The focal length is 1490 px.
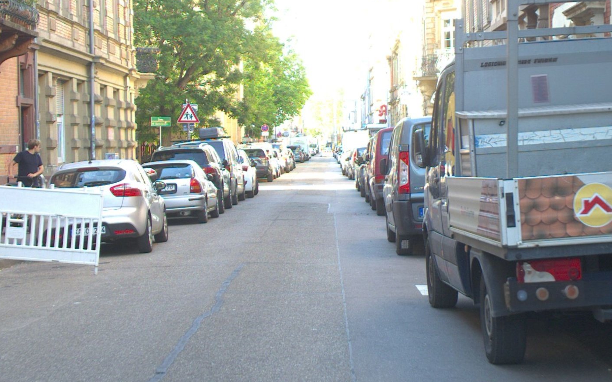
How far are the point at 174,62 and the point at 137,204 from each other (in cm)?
4316

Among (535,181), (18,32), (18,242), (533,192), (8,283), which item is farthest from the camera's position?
(18,32)

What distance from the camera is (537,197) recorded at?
8.94 meters

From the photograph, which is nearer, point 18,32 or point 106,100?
point 18,32

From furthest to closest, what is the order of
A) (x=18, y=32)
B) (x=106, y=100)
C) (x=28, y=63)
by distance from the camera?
1. (x=106, y=100)
2. (x=28, y=63)
3. (x=18, y=32)

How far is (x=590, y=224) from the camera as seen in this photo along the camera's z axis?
8.92m

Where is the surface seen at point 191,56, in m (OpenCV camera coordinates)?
(-5.32, -6.19, 68.85)

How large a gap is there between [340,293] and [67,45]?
24.7 m

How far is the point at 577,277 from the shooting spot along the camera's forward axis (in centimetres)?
913

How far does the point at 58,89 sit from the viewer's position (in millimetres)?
38212

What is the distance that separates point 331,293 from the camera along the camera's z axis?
15.2 m

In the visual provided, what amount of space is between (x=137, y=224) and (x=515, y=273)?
42.5ft

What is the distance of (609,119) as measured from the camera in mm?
10875

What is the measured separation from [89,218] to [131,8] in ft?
106

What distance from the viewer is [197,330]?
12.1 meters

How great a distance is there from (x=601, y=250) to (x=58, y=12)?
30.1 m

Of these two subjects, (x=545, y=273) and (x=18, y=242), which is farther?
(x=18, y=242)

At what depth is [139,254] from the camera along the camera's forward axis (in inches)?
853

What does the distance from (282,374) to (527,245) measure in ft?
6.33

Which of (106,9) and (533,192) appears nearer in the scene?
(533,192)

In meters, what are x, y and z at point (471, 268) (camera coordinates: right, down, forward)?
(1.29, 0.60, 11.73)

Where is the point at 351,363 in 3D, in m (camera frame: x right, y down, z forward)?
(0.31, 1.18, 10.30)

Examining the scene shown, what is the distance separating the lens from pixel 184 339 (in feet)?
37.8
